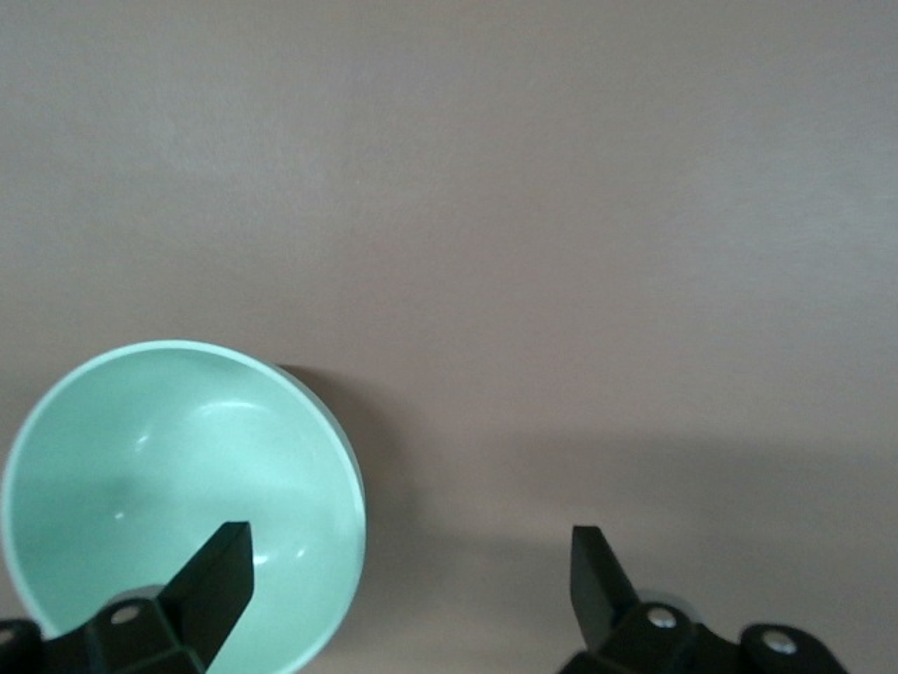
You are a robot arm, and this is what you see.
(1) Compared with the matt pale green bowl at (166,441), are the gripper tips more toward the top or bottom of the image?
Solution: Bottom
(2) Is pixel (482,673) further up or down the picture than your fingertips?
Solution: Down
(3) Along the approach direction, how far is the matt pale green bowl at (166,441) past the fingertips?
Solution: About 74 millimetres
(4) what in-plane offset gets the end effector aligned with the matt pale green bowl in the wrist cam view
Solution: Left: 114 millimetres, up: 7 millimetres
